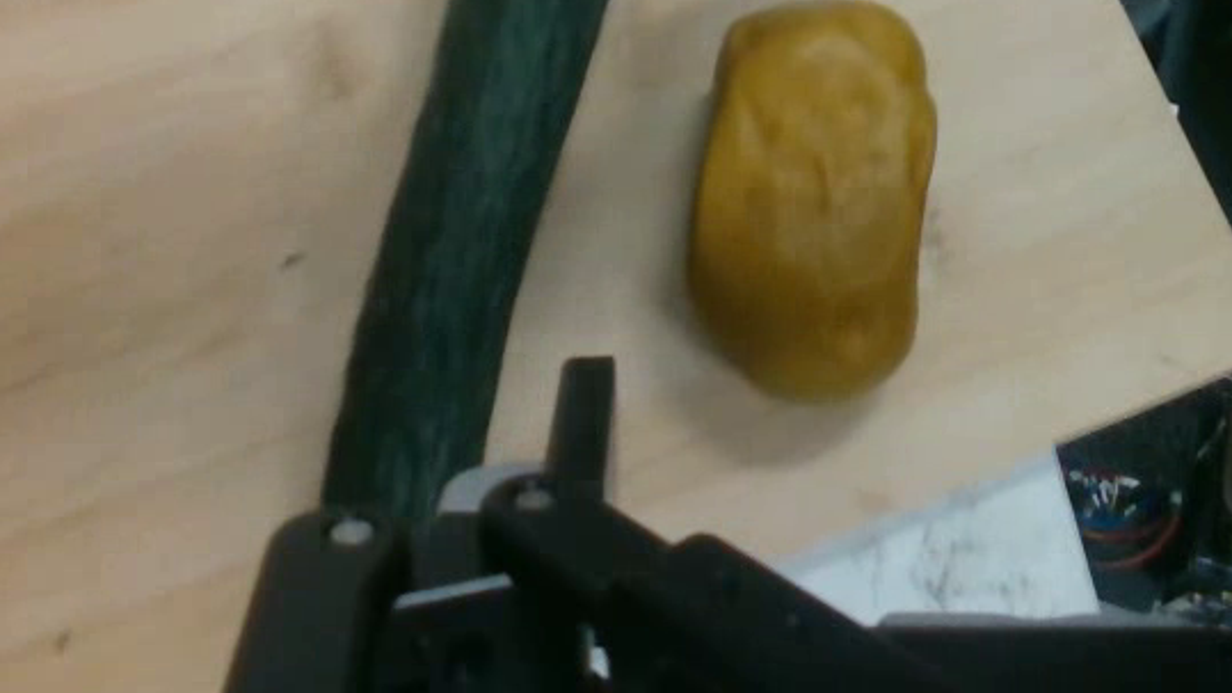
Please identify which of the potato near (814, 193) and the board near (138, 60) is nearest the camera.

The potato.

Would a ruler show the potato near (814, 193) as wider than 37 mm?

Yes.

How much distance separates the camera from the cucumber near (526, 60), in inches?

12.5 in.

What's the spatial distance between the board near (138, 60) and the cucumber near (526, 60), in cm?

10.4 cm.

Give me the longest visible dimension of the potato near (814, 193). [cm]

9.1 cm.

